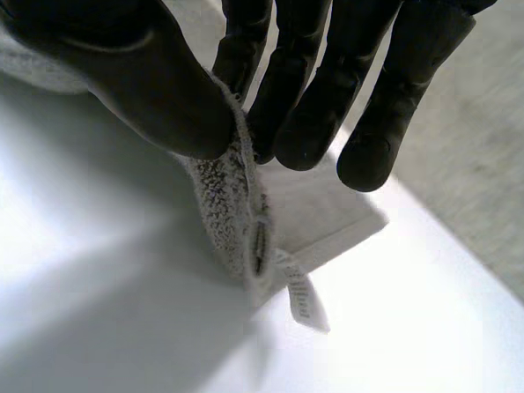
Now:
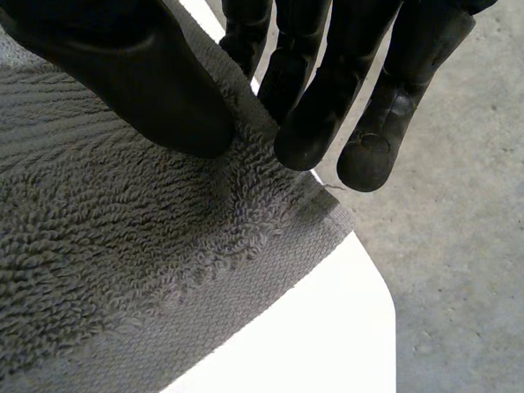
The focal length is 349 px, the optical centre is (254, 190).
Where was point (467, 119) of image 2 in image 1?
out of view
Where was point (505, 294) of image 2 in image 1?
out of view
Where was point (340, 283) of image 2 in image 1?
[477, 306]
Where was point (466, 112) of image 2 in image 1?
out of view
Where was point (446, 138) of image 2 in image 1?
out of view
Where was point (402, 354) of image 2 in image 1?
out of view
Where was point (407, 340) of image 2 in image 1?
out of view
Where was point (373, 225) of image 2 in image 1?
[495, 249]
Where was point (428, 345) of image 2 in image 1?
out of view
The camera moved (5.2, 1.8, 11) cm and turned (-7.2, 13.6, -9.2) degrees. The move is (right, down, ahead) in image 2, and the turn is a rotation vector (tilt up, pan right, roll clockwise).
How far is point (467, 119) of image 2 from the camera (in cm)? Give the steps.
Same point in image 1: out of view, so can't triangulate
Estimated depth ≈ 46.1 cm
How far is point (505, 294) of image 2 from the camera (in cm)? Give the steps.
Same point in image 1: out of view, so can't triangulate
Estimated depth ≈ 50.5 cm
